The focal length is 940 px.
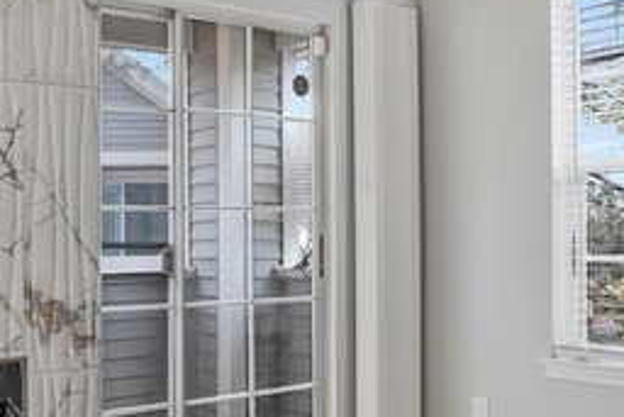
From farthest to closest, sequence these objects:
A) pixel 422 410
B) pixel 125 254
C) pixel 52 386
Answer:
pixel 422 410
pixel 125 254
pixel 52 386

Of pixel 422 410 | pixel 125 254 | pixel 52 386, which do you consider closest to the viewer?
pixel 52 386

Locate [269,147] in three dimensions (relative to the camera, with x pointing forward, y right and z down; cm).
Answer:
(418, -19, -27)

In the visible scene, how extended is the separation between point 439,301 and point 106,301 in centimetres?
162

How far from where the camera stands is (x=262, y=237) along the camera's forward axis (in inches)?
162

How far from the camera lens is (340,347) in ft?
14.0

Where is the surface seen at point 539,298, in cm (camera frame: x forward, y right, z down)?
(403, 94, 38)

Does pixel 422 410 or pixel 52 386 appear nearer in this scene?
pixel 52 386

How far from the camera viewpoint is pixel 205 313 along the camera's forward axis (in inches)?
154

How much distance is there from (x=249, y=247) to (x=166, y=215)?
0.45m

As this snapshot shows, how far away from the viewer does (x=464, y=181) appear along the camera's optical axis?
4.36 metres

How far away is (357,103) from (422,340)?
1.16 m

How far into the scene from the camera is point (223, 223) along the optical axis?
3.98 meters

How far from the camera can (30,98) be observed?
2520 millimetres

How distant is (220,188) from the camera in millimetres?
3974

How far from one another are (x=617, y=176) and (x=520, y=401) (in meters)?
1.02

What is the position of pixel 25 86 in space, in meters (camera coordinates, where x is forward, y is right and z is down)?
(2.51, -0.78, -0.33)

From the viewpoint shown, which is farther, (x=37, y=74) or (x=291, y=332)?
(x=291, y=332)

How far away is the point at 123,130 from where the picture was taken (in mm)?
3713

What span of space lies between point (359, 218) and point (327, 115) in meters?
0.49

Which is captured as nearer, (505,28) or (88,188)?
(88,188)

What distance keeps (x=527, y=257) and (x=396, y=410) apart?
36.3 inches

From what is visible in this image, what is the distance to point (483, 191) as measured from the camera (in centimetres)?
428
